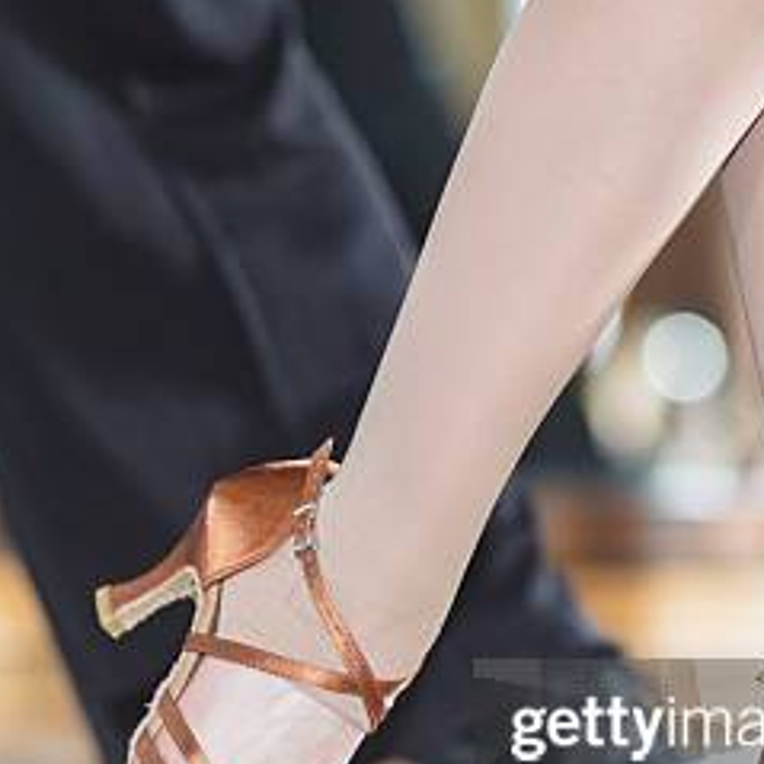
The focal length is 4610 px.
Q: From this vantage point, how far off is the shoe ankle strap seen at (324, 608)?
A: About 1.89 meters
